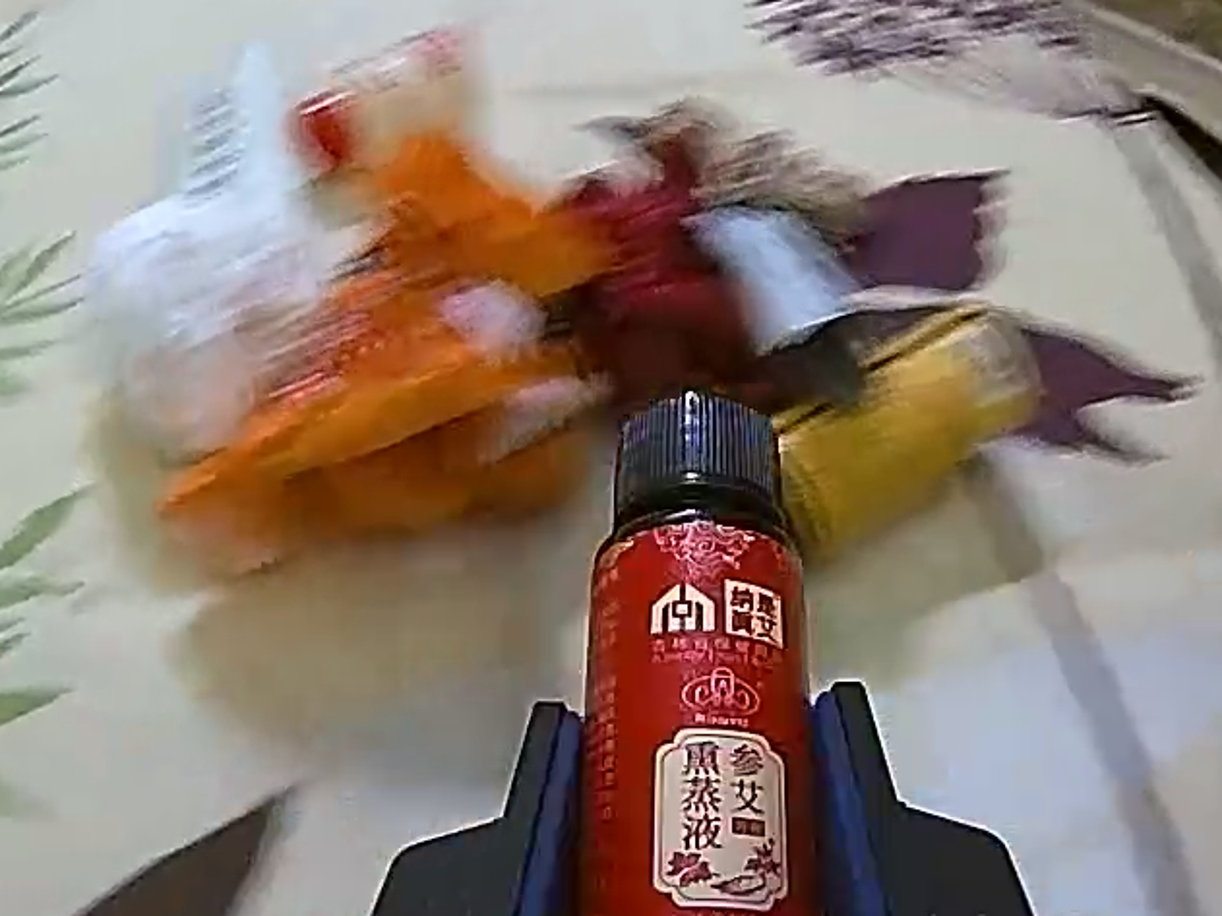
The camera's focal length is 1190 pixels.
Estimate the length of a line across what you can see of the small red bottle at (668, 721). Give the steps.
Physical span ≈ 2.2 cm
Edges: (585, 721), (806, 721)
Span in the image = 806 − 585 = 221 px
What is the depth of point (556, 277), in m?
0.179
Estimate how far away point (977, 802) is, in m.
0.163
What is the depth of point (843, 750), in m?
0.109
